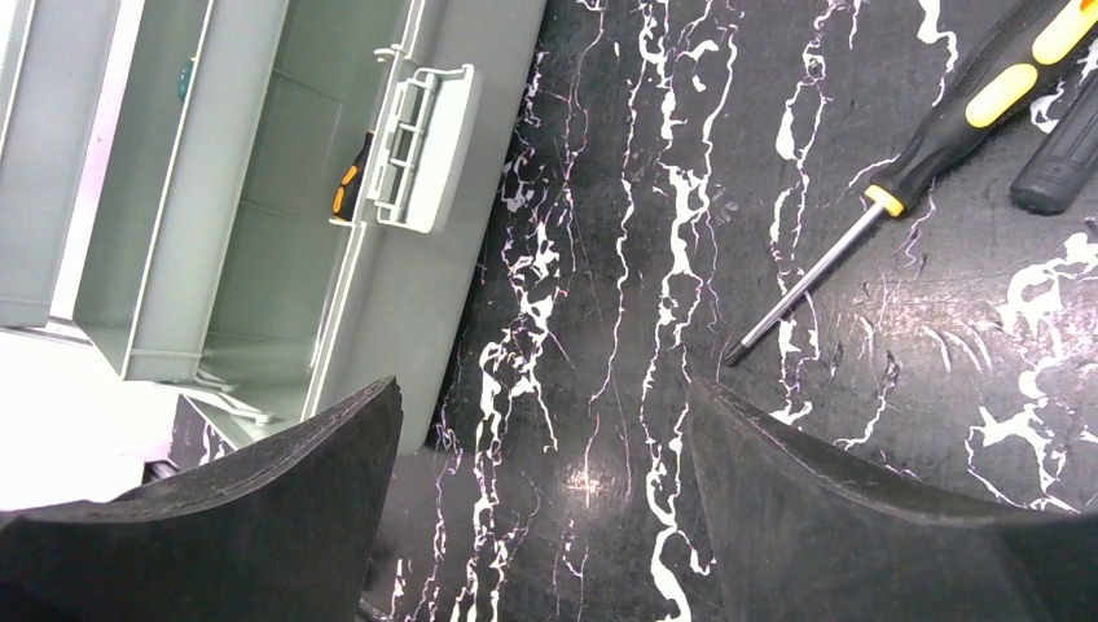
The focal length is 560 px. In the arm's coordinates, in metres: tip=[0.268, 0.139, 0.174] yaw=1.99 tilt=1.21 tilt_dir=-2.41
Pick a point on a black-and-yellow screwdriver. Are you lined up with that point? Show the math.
Black-and-yellow screwdriver: at (1023, 52)
Where the gripper would land if lowered vertically: (754, 412)
Offset right in the image ≈ 0.120 m
Offset up in the image ≈ 0.123 m
Image right, in the arm's axes = (cos(yaw), sin(yaw)) = (cos(1.99), sin(1.99)) = (-0.407, 0.913)
Image up, in the arm's axes = (-sin(yaw), cos(yaw)) = (-0.913, -0.407)
Move = offset right * image right + offset up * image up = 0.120 * (-0.407, 0.913) + 0.123 * (-0.913, -0.407) = (-0.161, 0.059) m
Target = tip + move = (0.268, 0.139) + (-0.161, 0.059) = (0.107, 0.198) m
Length of the move = sqrt((-0.161)^2 + 0.059^2) = 0.171 m
Lined up (within 0.02 m)? 0.171 >= 0.02, so no
